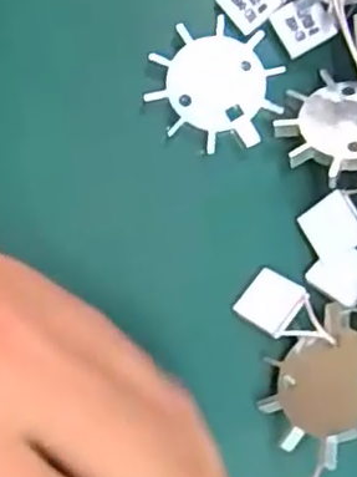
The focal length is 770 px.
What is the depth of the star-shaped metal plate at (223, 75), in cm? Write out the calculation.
Edge pixels: (144, 102), (272, 102)
Physical size ≈ 3.8 cm
Size in the image = 272 - 144 = 128 px
Distance from the camera = focal length * physical size / size in the image = 770 * 3.8 / 128 = 22.9 cm
